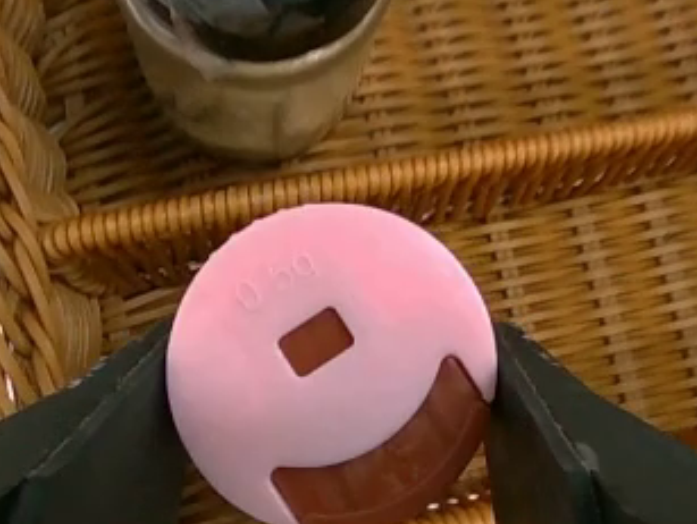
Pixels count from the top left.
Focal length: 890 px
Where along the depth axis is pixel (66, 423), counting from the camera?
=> 3.9 inches
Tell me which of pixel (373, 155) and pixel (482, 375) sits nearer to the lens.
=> pixel (482, 375)
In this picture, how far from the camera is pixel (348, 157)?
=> 10.7 inches
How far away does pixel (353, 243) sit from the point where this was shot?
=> 5.0 inches
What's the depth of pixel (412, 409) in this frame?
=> 4.9 inches
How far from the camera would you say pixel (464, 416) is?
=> 4.9 inches
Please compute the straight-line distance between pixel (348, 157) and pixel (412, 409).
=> 6.1 inches
